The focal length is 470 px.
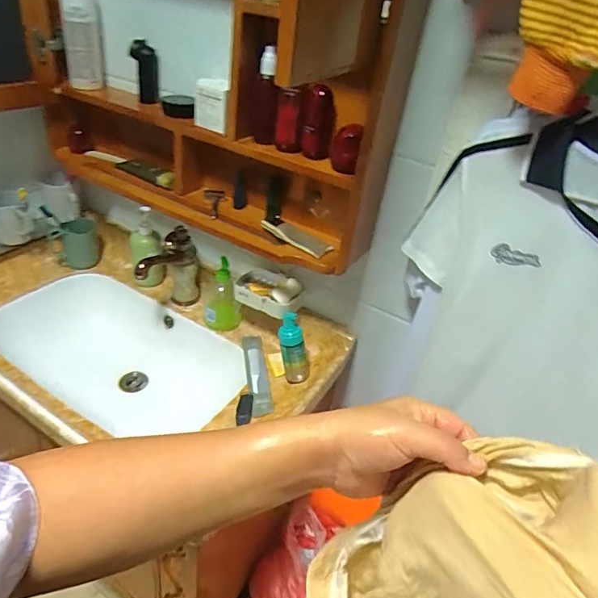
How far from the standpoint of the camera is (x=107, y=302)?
3.893 feet

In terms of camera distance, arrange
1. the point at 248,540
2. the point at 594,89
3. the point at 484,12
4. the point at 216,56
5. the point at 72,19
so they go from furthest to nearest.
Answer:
the point at 248,540
the point at 216,56
the point at 72,19
the point at 484,12
the point at 594,89

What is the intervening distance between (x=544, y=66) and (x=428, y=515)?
44.1 cm

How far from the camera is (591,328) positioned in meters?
0.56

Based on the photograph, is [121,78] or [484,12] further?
[121,78]

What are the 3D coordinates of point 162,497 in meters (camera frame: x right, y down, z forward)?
(-0.093, 0.134, 0.327)

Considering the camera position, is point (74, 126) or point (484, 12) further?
point (74, 126)

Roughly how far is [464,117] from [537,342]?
0.32 m

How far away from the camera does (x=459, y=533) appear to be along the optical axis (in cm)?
29.8

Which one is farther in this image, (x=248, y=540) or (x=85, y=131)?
(x=248, y=540)

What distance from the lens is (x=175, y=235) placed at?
3.444ft

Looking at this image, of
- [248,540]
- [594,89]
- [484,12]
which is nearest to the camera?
[594,89]

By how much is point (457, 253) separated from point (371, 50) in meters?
0.33

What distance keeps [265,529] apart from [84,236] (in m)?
0.90

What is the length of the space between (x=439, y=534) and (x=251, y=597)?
1.01 meters

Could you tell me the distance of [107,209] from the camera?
1333mm

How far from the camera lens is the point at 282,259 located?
0.85m

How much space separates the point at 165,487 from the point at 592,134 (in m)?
0.55

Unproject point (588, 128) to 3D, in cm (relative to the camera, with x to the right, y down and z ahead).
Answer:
(32.0, -18.9, 51.0)

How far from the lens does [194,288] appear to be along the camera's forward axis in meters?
1.18

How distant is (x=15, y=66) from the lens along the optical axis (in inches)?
31.72

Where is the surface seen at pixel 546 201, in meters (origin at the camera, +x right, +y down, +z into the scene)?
(0.299, -0.119, 0.564)

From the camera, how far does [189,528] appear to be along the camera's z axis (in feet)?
1.13
